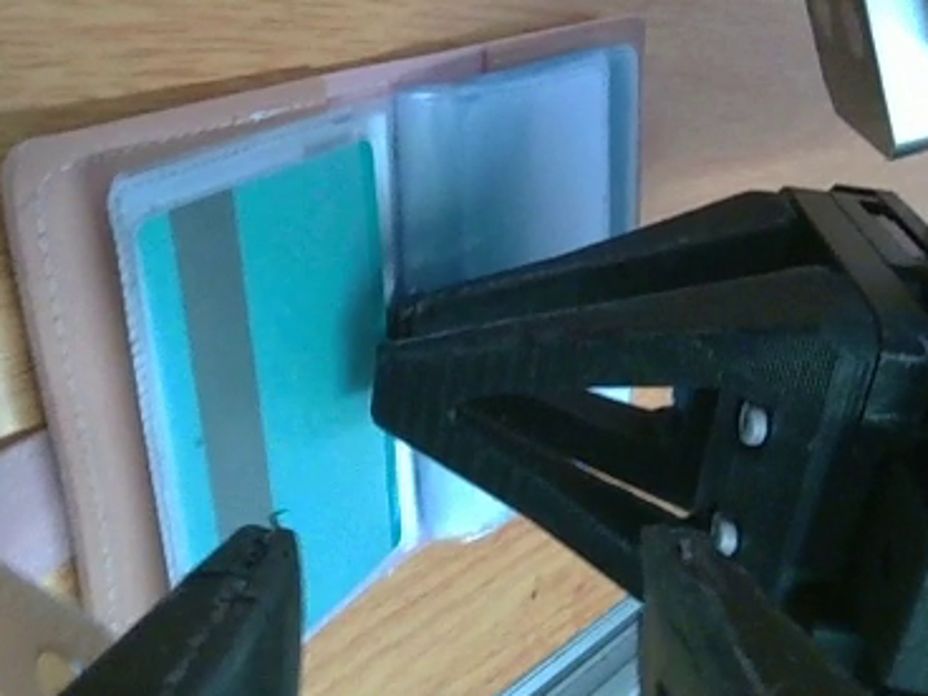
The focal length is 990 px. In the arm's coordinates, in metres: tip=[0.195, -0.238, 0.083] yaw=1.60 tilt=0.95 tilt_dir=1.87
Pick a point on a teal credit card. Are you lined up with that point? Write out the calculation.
Teal credit card: pixel (255, 308)
Spot straight below the gripper: (62, 400)
Offset right in the picture ~ 0.032 m
Offset up in the picture ~ 0.007 m
Picture right, in the arm's axes = (cos(yaw), sin(yaw)) = (cos(1.60), sin(1.60)) = (-0.029, 1.000)
Picture up, in the arm's axes = (-sin(yaw), cos(yaw)) = (-1.000, -0.029)
Move = offset right * picture right + offset up * picture up = 0.032 * (-0.029, 1.000) + 0.007 * (-1.000, -0.029) = (-0.008, 0.032) m
Target = tip + move = (0.195, -0.238) + (-0.008, 0.032) = (0.187, -0.206) m
Distance to move = sqrt((-0.008)**2 + 0.032**2) = 0.033 m
Lined up (within 0.02 m)? 0.033 >= 0.02, so no
